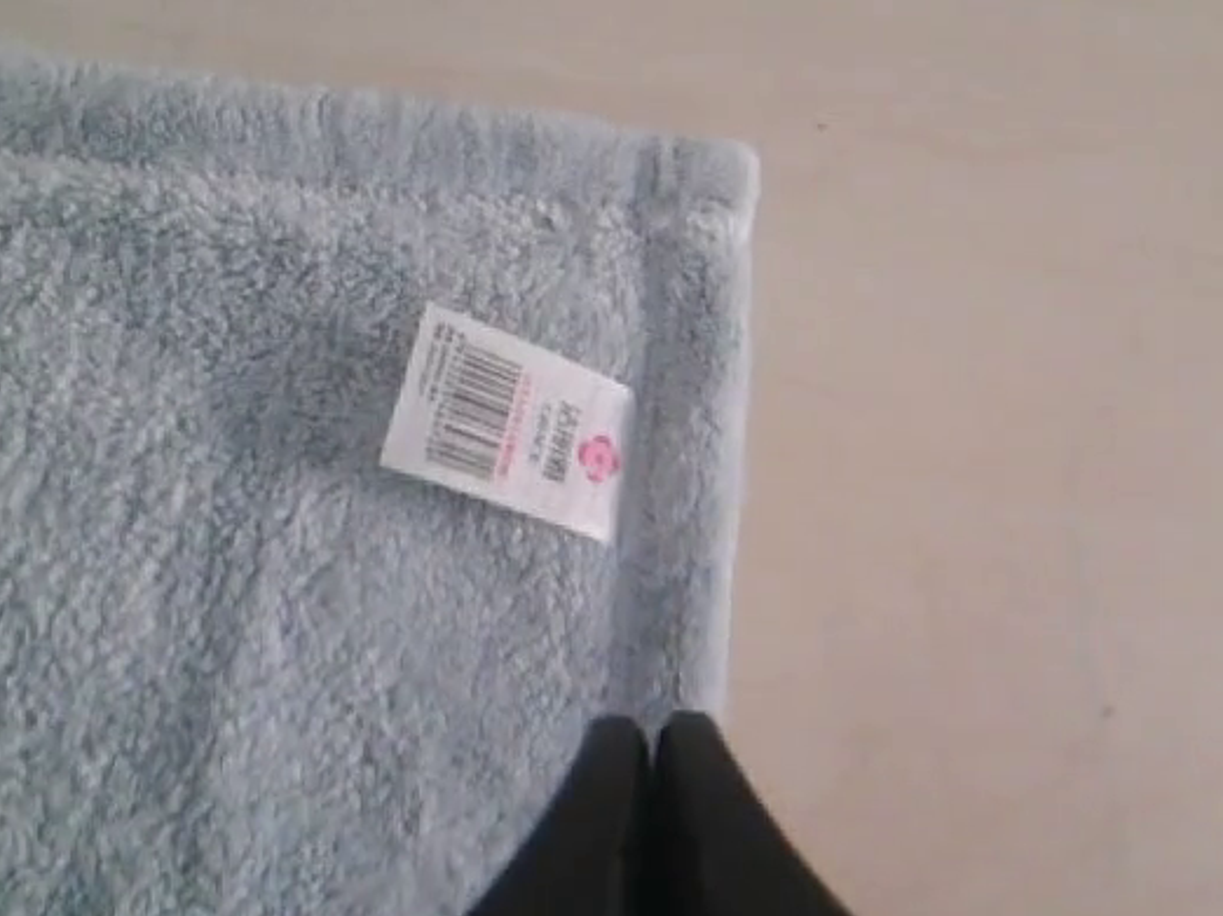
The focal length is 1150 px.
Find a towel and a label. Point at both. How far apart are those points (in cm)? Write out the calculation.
Towel: at (200, 685), depth ≈ 19.5 cm
Label: at (507, 427), depth ≈ 21.0 cm
Difference in the image plane ≈ 6.6 cm
Depth difference = 21.0 − 19.5 = 1.5 cm
Straight-line distance = √(difference in the image plane² + depth difference²) = √(6.6² + 1.5²) = 6.8 cm
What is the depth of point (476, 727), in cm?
20.4
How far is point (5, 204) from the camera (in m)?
0.199
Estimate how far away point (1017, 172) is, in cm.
25.3
